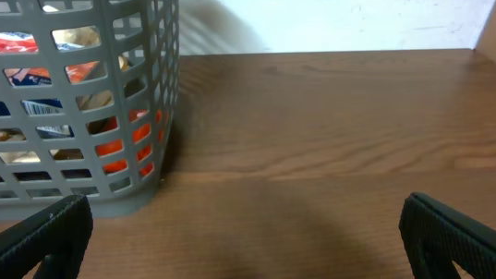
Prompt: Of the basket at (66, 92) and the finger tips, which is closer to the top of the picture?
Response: The basket at (66, 92)

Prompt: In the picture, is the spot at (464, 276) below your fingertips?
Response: Yes

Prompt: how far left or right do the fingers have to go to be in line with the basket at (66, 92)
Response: Left by 11.4 cm

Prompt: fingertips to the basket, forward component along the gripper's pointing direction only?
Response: 10.4 cm

